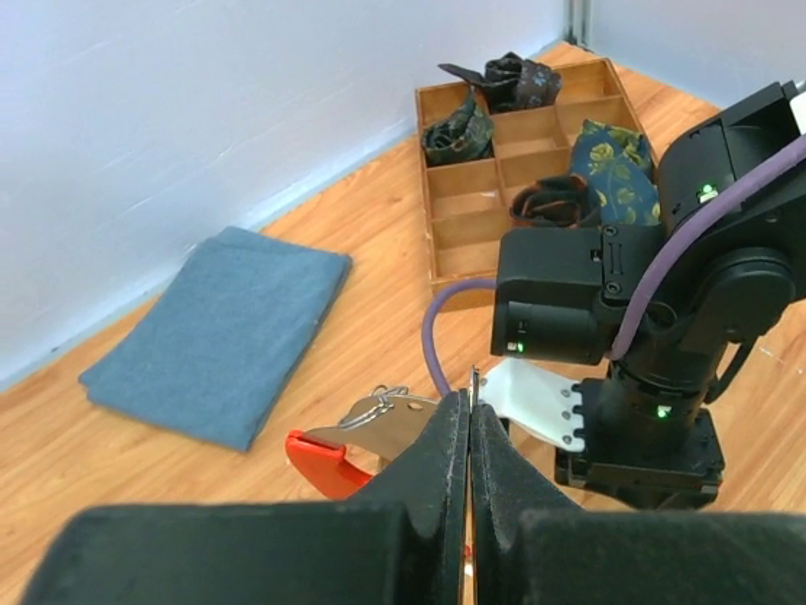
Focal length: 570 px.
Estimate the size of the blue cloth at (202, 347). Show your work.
Actual span: about 23.6 cm
Edge pixels: (158, 424), (266, 238)
Apparent span = sqrt((266 - 158)^2 + (424 - 238)^2) = 215 px
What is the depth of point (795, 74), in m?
0.685
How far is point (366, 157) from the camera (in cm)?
75.3
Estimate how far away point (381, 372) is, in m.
0.554
